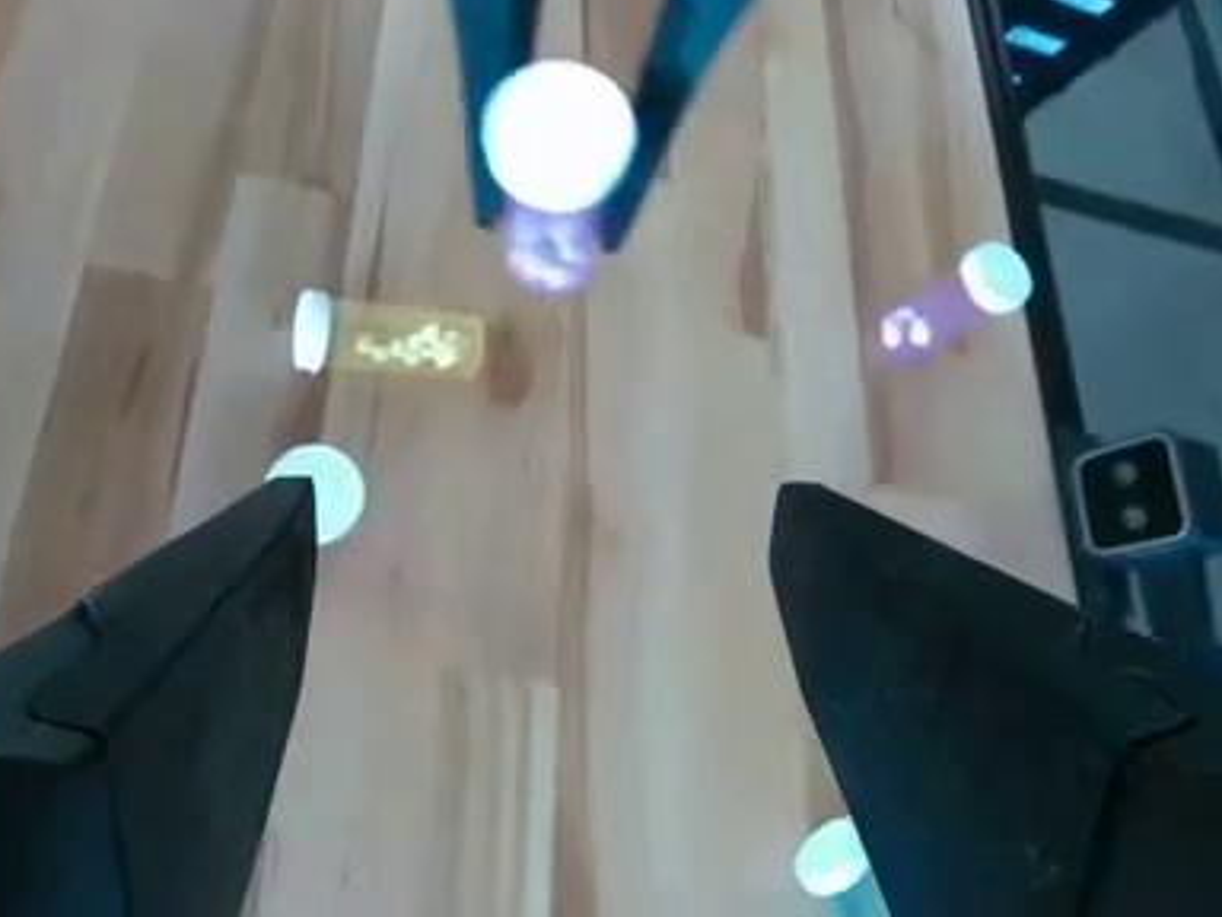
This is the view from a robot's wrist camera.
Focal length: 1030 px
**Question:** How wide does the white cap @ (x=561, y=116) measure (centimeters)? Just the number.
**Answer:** 2.8

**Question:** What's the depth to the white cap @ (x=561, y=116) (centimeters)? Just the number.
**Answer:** 18.3

